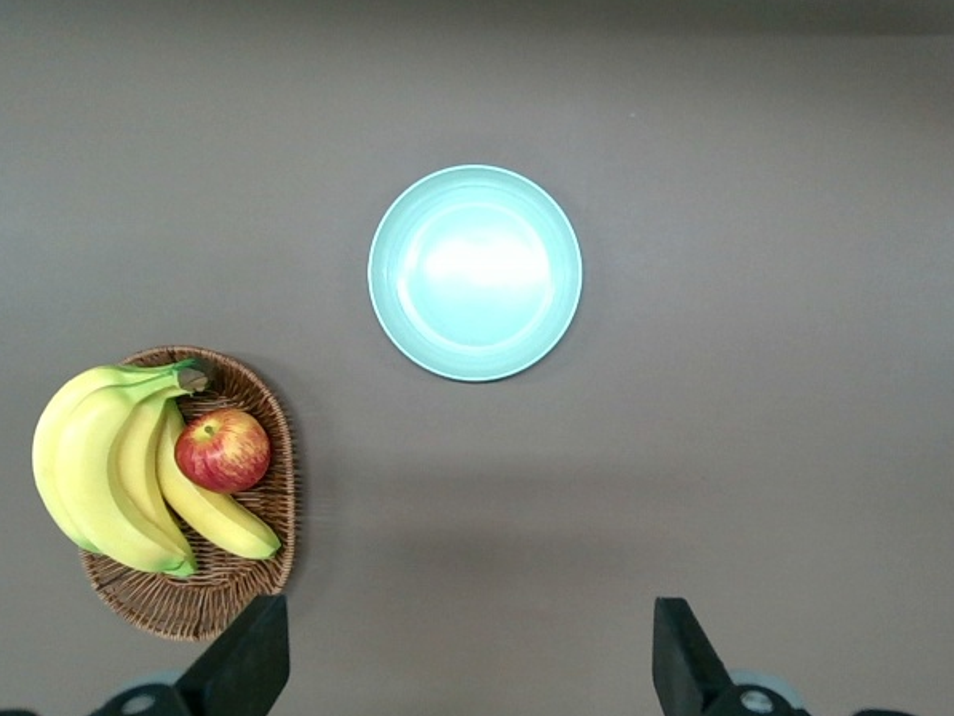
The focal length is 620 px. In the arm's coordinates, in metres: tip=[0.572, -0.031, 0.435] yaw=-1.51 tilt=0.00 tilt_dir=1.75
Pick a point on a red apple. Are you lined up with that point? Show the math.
Red apple: at (224, 453)
Where the gripper would land: (501, 400)
Offset right in the image ≈ -0.238 m
Offset up in the image ≈ -0.032 m
Image right, in the arm's axes = (cos(yaw), sin(yaw)) = (cos(-1.51), sin(-1.51)) = (0.061, -0.998)
Image up, in the arm's axes = (-sin(yaw), cos(yaw)) = (0.998, 0.061)
Move = offset right * image right + offset up * image up = -0.238 * (0.061, -0.998) + (-0.032) * (0.998, 0.061) = (-0.046, 0.236) m
New position = tip + move = (0.572, -0.031) + (-0.046, 0.236) = (0.526, 0.205) m
Length of the move = sqrt((-0.046)^2 + 0.236^2) = 0.240 m
Lined up (within 0.02 m)? 0.240 >= 0.02, so no
